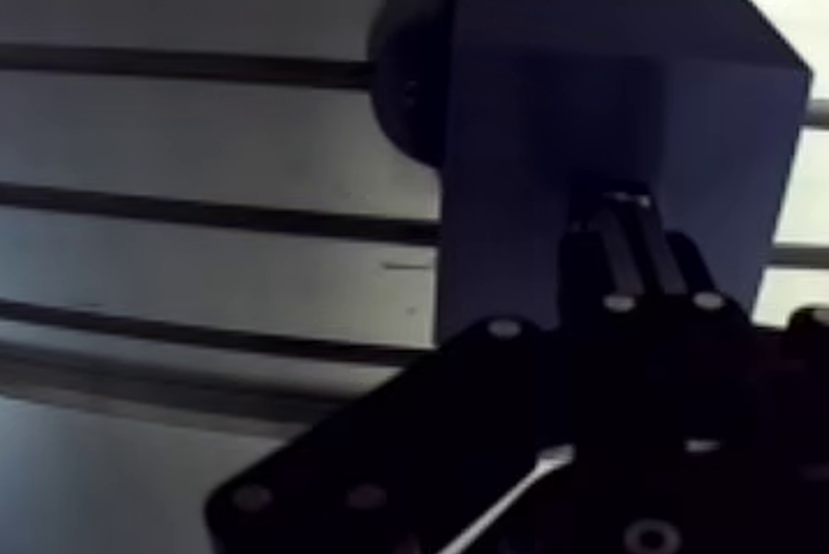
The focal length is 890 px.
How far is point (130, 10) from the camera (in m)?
0.242
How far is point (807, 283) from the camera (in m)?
0.279
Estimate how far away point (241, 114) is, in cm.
25.7
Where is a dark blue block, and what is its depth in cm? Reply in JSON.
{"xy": [631, 79], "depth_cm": 17.3}
